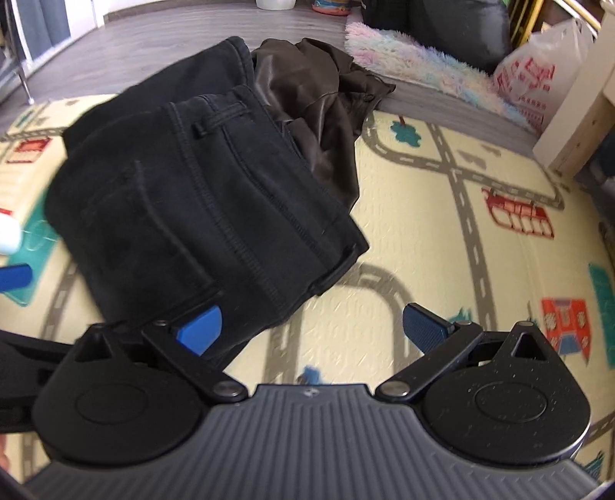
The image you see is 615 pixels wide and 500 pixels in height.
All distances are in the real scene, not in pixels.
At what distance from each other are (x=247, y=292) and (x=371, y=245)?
0.534 feet

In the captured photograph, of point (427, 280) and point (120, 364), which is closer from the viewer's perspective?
point (120, 364)

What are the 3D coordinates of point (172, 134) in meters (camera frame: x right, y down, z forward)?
(-0.124, -0.109, 0.211)

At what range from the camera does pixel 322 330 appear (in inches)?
10.30

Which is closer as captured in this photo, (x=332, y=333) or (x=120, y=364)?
(x=120, y=364)

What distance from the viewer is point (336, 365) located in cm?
24.5

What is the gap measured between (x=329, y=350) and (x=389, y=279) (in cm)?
10.5

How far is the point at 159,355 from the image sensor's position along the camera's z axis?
0.07 metres

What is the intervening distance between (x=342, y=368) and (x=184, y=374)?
20.0 centimetres

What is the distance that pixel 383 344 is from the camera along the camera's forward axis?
0.26 m

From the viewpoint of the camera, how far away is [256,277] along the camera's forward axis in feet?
0.74

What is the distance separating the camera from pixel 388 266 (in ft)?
1.02

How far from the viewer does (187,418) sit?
0.162ft

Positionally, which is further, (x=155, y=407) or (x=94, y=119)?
(x=94, y=119)

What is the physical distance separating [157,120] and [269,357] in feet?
0.77

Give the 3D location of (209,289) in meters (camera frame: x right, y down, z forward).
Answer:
(-0.080, 0.024, 0.210)

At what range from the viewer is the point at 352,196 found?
1.150 ft
